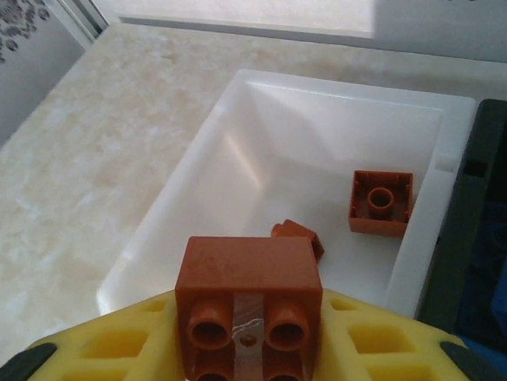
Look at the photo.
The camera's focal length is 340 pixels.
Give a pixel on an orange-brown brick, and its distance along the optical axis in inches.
[248, 279], 3 in
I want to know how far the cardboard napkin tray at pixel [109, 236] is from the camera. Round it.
I can't tell, because I don't see any cardboard napkin tray.
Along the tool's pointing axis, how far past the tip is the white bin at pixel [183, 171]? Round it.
Measured along the approach axis, the fingertips are short of the white bin at pixel [183, 171] by 4 in.
